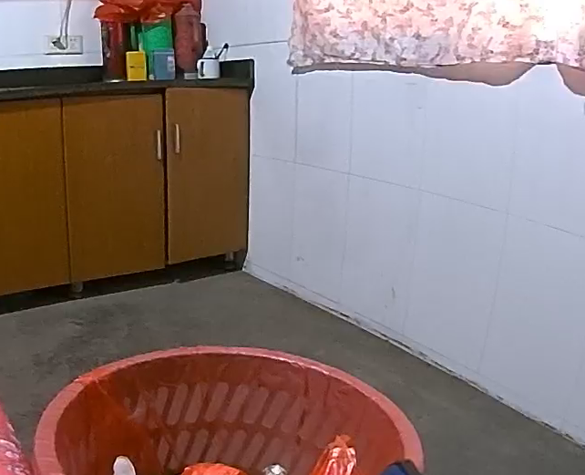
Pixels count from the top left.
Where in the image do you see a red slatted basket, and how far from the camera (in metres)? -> (379,418), 0.4 m
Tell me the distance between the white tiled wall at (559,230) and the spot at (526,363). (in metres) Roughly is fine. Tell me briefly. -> Roughly 0.4 m.
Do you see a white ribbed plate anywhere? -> no
